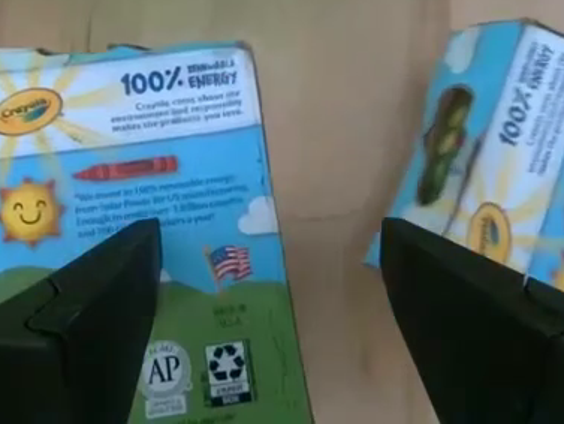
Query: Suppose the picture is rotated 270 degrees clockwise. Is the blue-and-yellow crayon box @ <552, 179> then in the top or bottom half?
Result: Top.
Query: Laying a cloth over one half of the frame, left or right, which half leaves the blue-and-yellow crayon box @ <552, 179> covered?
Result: Right.
